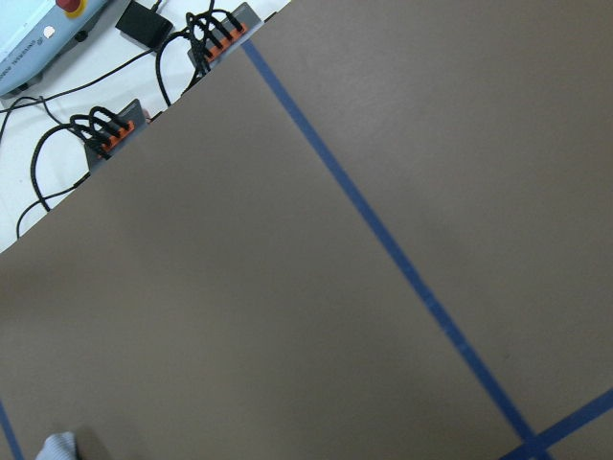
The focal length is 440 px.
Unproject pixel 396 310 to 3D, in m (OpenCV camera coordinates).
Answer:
(0.067, 0.063, 0.338)

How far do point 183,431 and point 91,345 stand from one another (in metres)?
0.121

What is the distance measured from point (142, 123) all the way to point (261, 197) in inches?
8.92

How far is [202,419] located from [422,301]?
0.677 ft

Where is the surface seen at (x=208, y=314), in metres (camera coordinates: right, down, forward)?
(-0.086, 0.074, 0.382)

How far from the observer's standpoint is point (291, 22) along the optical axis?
397mm

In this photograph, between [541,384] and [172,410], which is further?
[172,410]

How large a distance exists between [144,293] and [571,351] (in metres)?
0.345

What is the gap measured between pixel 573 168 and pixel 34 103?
65.4cm

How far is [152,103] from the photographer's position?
551 mm

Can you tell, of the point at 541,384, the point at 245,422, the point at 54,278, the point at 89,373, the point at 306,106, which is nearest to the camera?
the point at 541,384

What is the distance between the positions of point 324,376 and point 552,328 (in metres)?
0.168

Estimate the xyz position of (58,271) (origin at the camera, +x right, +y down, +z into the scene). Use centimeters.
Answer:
(-24.4, 4.2, 43.4)

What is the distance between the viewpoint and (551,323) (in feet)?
1.010

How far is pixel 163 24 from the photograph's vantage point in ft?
1.812

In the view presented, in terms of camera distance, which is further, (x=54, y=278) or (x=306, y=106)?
(x=54, y=278)

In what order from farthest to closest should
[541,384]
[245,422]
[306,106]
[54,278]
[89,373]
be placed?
[54,278] > [89,373] > [306,106] > [245,422] > [541,384]

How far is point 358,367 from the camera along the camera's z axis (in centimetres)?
34.0

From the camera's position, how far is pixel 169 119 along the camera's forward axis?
421 mm

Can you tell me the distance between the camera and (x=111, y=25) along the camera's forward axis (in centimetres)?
58.6

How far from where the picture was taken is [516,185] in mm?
326

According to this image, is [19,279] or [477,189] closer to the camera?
[477,189]

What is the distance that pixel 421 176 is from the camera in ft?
1.137
